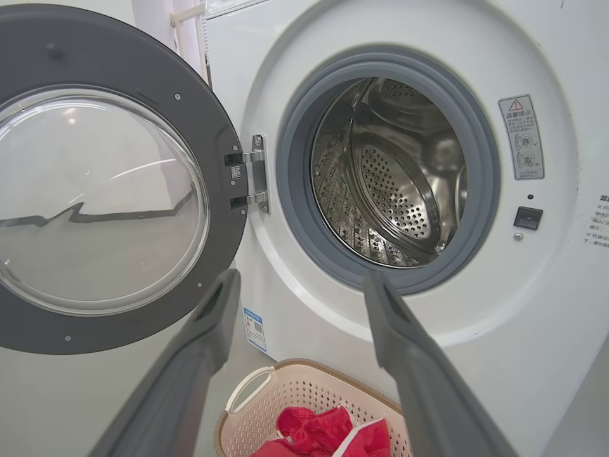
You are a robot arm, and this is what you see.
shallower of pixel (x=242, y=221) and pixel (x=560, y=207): Pixel (x=560, y=207)
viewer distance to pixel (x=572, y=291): 306 mm
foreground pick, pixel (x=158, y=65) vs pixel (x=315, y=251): Pixel (x=158, y=65)
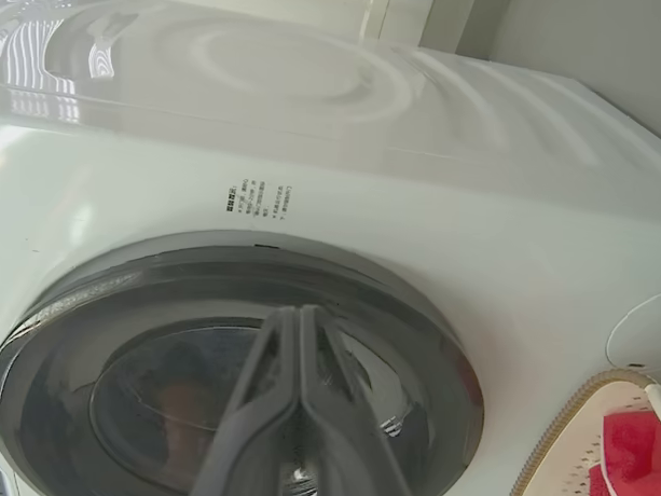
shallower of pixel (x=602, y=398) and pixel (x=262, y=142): Pixel (x=262, y=142)
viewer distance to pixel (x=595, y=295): 481 mm
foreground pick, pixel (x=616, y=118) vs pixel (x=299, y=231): Pixel (x=299, y=231)
